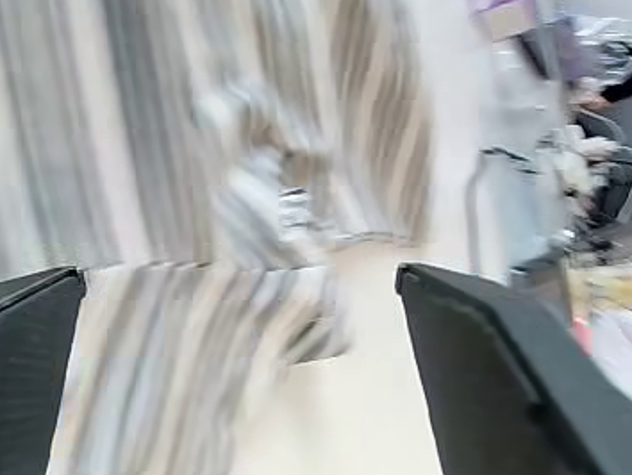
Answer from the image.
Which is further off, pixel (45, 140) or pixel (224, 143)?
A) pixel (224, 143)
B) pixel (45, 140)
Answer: A) pixel (224, 143)
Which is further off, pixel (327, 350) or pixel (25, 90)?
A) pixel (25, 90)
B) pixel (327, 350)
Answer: B) pixel (327, 350)
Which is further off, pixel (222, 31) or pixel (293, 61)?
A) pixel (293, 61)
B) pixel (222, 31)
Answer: A) pixel (293, 61)
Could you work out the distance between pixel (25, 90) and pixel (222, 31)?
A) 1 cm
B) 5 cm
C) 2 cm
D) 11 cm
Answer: D) 11 cm
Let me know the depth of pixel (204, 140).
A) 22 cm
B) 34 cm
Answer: A) 22 cm
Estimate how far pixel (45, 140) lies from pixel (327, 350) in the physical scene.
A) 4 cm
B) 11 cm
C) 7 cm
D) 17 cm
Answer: D) 17 cm
